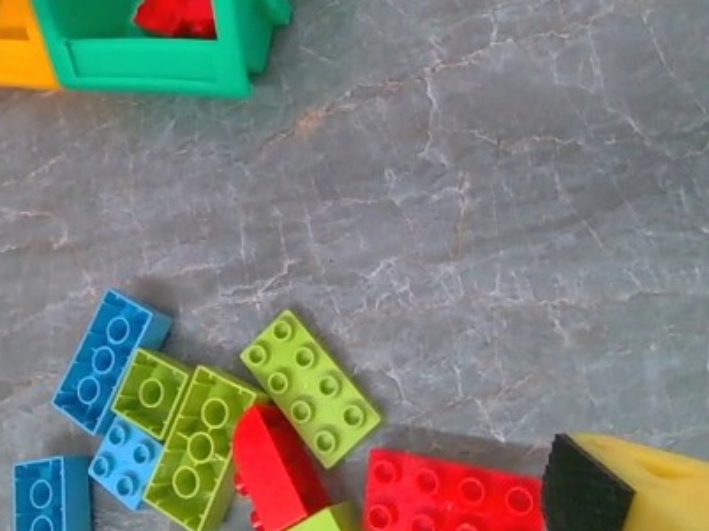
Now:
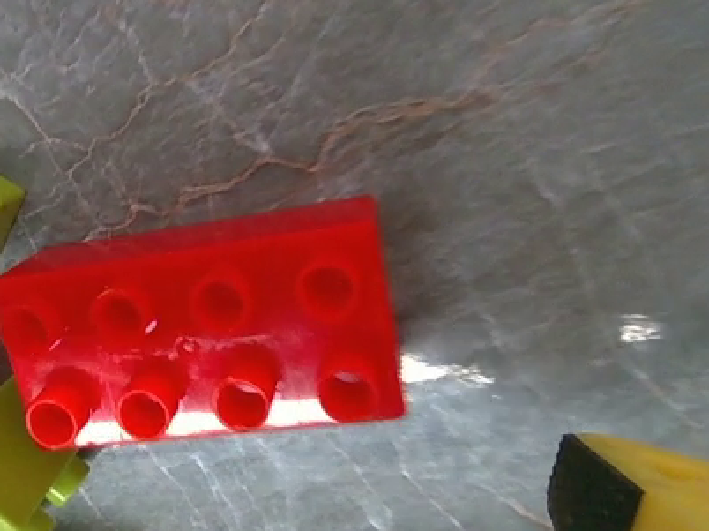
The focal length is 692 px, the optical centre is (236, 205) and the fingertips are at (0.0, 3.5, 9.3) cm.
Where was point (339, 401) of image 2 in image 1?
out of view
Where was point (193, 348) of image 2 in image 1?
[451, 508]
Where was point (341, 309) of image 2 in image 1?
[523, 511]
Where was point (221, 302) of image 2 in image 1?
[470, 492]
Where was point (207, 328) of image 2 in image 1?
[460, 501]
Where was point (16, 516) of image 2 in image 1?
out of view
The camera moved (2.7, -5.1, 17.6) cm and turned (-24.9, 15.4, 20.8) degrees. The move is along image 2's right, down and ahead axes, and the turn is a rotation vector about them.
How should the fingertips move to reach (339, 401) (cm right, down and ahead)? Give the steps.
In image 1: out of view, so can't triangulate
Depth ≈ 10.5 cm
Right of the camera = (x - centre x) * depth / focal length = (339 - 236) * 10.5 / 692 = 1.6 cm
Down from the camera = (y - centre y) * depth / focal length = (401 - 205) * 10.5 / 692 = 3.0 cm
From the fingertips = (right, down, depth) - fingertips = (1.6, 3.0, 10.5) - (0.0, 3.5, 9.3) = (1.6, -0.5, 1.2) cm
Would the fingertips close on that exact spot? maybe
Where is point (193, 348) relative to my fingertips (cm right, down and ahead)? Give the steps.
In image 1: (451, 508)
Lens distortion: small
Without the rotation = (451, 508) rotated by (24.9, -15.4, -20.8) degrees = (283, 136)
Disparity in y = 136 - 348 = -212 px
Pixels from centre = 136 - 205 = -69 px
Depth = (focal length * move down - pixels from centre * move ahead) / disparity = (692 * (-5.1) - (-69) * 17.6) / (-212) = (-3529.2 - (-1214.4)) / (-212) = -2314.8 / (-212) = 10.9 cm
Right of the camera = (x - centre x) * depth / focal length = (193 - 236) * 10.9 / 692 = -0.7 cm
Down from the camera = (y - centre y) * depth / focal length = (348 - 205) * 10.9 / 692 = 2.3 cm
From the fingertips = (right, down, depth) - fingertips = (-0.7, 2.3, 10.9) - (0.0, 3.5, 9.3) = (-0.7, -1.2, 1.6) cm
Would the fingertips close on that exact spot? no
